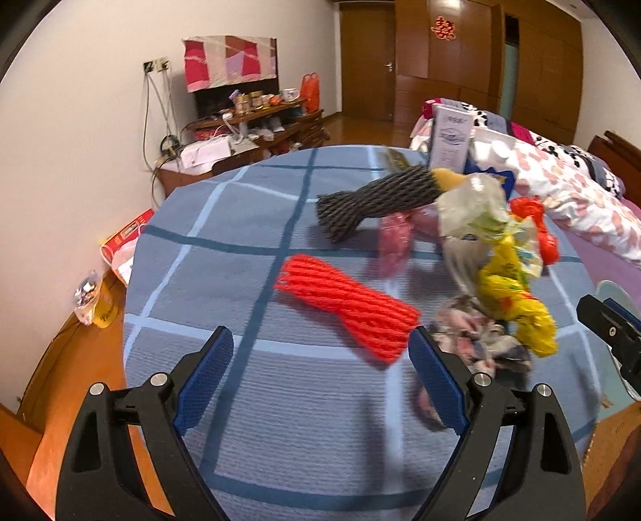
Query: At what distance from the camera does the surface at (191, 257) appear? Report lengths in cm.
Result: 22.8 cm
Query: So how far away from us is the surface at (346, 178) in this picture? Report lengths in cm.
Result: 35.6 cm
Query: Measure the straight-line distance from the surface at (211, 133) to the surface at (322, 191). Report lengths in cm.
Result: 127.3 cm
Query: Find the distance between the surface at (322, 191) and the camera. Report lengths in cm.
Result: 33.0 cm
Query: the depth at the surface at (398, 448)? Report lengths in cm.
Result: 10.9 cm
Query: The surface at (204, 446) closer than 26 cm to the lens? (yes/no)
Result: yes
